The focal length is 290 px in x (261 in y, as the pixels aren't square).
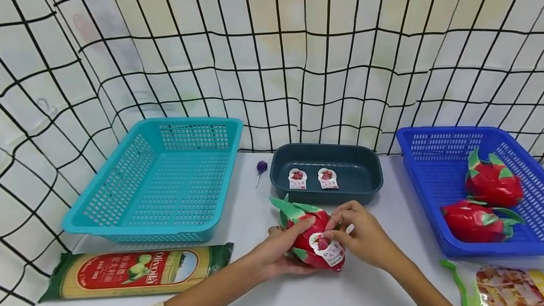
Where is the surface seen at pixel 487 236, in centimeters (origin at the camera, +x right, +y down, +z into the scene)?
(37.3, 16.1, 47.9)

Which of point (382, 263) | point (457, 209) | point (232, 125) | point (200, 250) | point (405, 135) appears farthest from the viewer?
point (232, 125)

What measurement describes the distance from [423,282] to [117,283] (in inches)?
18.77

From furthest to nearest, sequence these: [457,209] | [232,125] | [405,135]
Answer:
[232,125] > [405,135] > [457,209]

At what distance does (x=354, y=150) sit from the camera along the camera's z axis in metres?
0.712

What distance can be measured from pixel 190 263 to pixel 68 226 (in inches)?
8.14

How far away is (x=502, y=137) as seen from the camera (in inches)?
25.16

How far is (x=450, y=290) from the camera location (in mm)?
487

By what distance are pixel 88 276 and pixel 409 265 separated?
51.2 centimetres

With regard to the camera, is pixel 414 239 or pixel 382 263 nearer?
pixel 382 263

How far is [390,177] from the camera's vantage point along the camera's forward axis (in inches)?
27.12

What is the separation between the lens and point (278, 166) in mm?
695

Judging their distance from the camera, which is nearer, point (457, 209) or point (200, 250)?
point (457, 209)

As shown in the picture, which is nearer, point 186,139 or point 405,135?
point 405,135

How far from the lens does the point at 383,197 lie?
2.112 ft

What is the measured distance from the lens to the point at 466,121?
661 mm

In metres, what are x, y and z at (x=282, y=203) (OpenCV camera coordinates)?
(0.022, 0.109, 0.573)

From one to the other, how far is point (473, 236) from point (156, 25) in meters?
0.719

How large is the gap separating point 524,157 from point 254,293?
0.626m

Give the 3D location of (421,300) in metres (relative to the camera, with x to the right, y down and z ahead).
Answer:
(0.197, 0.215, 0.373)

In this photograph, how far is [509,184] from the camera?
20.84 inches

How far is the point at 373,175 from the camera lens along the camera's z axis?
65.7 cm

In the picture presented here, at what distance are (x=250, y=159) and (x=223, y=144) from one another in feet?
0.285
